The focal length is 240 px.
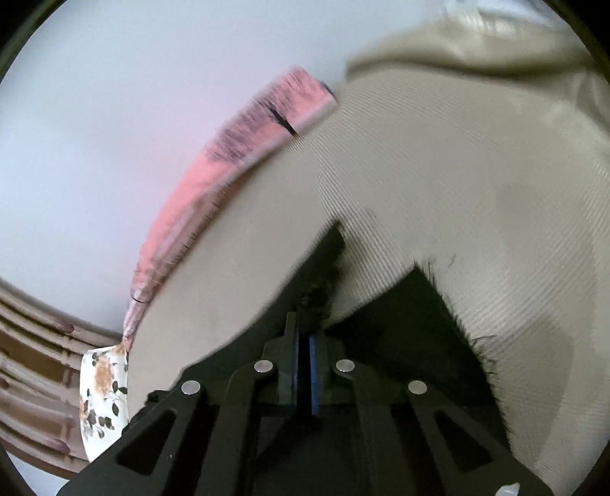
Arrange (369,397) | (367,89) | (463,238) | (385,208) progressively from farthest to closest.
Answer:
(367,89)
(385,208)
(463,238)
(369,397)

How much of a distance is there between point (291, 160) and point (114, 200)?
0.540 metres

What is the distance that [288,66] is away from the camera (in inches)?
14.66

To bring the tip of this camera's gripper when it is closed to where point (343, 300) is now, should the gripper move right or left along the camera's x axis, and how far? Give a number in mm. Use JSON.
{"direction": "right", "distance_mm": 33}

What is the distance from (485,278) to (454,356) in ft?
0.176

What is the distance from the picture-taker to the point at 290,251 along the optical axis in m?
0.253

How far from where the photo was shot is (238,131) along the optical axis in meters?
0.333

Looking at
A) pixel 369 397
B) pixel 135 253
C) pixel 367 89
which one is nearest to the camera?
pixel 369 397

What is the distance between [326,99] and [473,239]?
0.957 ft

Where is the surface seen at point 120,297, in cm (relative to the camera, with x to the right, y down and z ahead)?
(-80.4, 17.2, 80.0)

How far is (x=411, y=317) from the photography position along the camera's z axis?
0.141 metres

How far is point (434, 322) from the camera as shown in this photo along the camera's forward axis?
130mm

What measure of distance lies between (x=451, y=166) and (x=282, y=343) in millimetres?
186

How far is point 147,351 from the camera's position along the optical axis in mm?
502

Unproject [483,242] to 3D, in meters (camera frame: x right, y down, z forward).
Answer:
(0.124, -0.012, 0.125)

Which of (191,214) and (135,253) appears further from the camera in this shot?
(135,253)

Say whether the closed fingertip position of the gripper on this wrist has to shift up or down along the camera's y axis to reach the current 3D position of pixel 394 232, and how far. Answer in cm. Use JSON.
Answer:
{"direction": "up", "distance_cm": 5.7}

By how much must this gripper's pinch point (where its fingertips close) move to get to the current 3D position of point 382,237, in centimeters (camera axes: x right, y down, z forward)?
(6.4, -5.4, 5.5)

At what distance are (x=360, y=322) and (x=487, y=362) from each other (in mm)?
95

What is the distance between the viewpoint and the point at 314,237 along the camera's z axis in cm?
23.6

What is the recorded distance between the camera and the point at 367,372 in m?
0.076

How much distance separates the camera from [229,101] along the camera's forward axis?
0.408 metres

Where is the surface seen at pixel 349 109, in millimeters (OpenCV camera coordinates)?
(67, -214, 282)

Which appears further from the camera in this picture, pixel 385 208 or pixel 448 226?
pixel 385 208

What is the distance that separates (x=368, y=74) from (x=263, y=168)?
24.5cm

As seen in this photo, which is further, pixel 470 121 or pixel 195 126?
pixel 195 126

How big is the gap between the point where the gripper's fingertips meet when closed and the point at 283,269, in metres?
0.127
